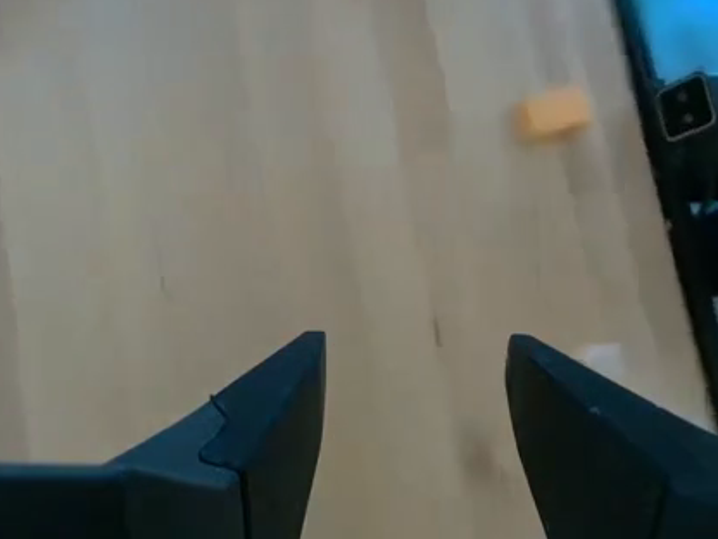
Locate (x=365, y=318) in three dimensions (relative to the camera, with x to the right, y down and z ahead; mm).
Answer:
(4, 31, 358)

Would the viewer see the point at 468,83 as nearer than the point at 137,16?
No

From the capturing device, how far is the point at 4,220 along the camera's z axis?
300 millimetres

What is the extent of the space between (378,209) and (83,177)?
0.587ft

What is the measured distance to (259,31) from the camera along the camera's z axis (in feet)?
1.21

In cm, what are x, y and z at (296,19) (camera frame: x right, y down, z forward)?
(-4.3, -17.0, 37.8)

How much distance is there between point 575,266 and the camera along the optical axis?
1.385 ft

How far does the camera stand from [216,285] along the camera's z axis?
331 mm

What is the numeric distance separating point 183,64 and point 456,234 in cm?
21.0

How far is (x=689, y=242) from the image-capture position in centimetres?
46.2

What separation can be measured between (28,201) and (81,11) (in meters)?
0.12

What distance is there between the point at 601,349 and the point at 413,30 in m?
0.28

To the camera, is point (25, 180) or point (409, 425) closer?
point (25, 180)

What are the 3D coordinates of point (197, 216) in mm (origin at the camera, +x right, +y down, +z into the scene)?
(-96, -31, 334)

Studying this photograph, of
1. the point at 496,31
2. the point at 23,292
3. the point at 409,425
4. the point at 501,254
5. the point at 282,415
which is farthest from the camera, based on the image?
the point at 496,31

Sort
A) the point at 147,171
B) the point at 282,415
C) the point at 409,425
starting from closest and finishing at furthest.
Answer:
the point at 282,415, the point at 147,171, the point at 409,425

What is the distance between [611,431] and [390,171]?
0.33 meters

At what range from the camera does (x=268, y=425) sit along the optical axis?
0.224 feet

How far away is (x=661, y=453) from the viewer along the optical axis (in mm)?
62

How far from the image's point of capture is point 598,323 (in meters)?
0.42

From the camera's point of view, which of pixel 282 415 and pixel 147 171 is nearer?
pixel 282 415

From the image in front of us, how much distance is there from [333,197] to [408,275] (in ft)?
0.23

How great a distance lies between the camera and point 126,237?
319 millimetres
